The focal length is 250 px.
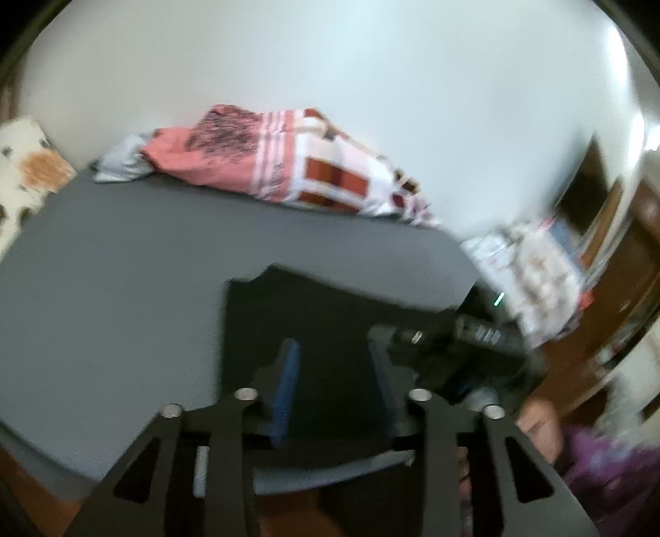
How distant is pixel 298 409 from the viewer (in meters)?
0.233

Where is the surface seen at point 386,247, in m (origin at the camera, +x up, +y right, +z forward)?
(0.071, 0.120, 0.547)

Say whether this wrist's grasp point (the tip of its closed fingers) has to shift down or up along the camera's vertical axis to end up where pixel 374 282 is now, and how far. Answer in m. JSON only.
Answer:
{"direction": "up", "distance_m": 0.030}

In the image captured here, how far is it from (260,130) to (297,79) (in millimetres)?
192

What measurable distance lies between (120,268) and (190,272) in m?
0.108

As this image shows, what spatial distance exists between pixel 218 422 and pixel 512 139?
1127mm

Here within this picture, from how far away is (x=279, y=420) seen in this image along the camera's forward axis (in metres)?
0.074

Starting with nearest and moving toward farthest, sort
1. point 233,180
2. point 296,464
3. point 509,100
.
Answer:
point 296,464 → point 233,180 → point 509,100

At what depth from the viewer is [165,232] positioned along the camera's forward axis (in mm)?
338

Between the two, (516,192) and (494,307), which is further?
(516,192)

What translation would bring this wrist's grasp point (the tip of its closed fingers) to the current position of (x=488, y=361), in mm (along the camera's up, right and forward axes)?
(-30, 125, 38)

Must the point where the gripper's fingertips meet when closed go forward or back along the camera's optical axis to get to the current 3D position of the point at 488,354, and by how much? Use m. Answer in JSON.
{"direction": "forward", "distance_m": 0.033}

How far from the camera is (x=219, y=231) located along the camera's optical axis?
15.25 inches

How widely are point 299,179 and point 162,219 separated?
27.2 cm

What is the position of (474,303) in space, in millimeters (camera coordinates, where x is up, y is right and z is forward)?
(-23, 134, 213)

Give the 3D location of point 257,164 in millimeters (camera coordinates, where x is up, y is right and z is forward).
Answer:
(223, -144, 445)

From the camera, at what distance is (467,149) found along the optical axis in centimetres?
70.4

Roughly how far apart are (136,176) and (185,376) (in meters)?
0.466

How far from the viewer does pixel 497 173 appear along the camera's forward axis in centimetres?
79.5

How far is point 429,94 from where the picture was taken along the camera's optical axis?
1.829 ft

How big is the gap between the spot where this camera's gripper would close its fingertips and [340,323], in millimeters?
207

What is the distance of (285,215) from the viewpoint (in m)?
0.493

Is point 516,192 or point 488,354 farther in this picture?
point 516,192

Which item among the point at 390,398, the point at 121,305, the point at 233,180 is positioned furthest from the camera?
the point at 233,180

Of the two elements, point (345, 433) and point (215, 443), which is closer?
point (215, 443)

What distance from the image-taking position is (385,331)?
0.200m

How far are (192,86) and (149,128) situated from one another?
0.156 metres
